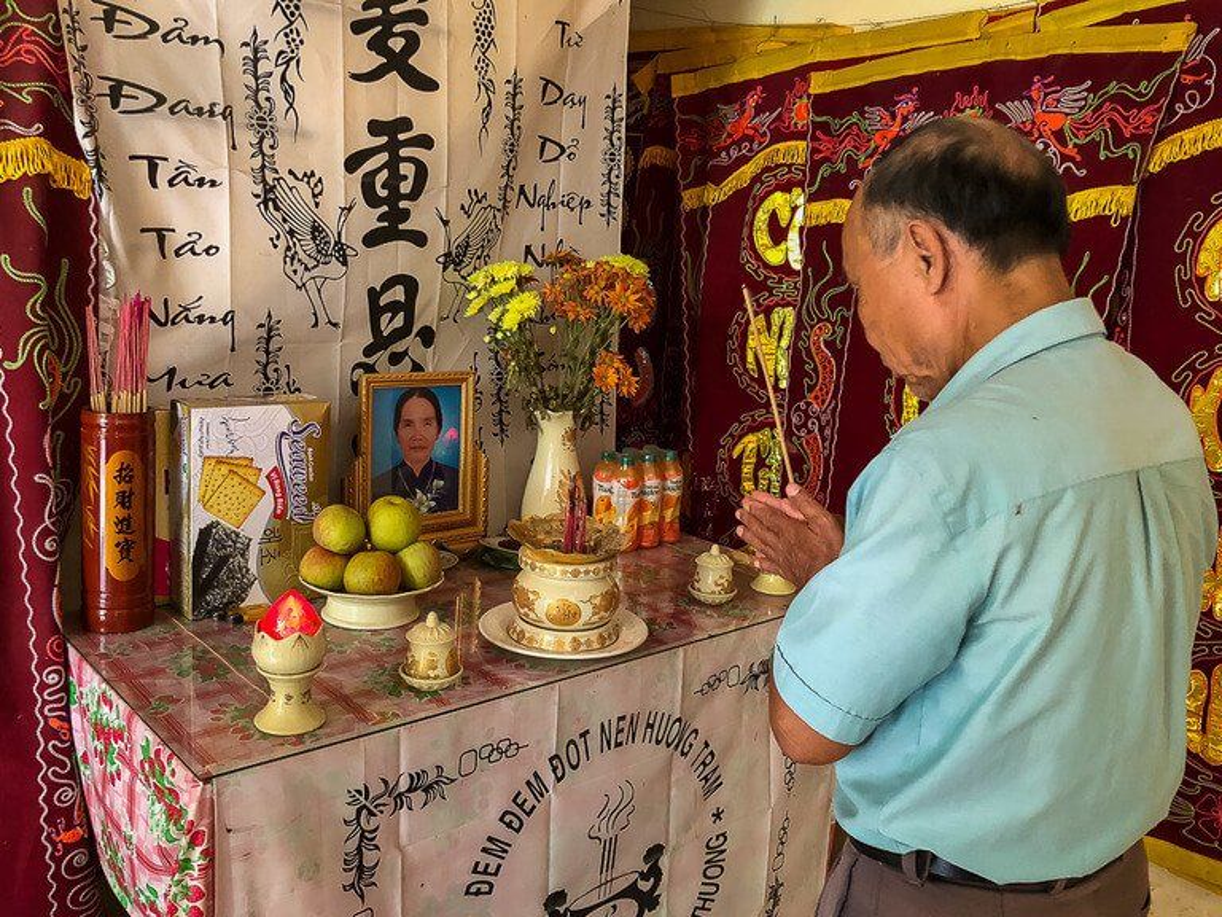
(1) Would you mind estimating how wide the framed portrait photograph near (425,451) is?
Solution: 20.9 cm.
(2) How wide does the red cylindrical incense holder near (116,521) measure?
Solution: 9.5 cm.
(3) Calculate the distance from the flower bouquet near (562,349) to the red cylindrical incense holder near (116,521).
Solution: 85.0 cm.
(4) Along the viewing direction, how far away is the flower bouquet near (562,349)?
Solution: 242.0 cm.
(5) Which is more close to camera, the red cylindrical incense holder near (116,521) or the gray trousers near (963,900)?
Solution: The gray trousers.
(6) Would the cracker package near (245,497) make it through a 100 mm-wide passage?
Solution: No.
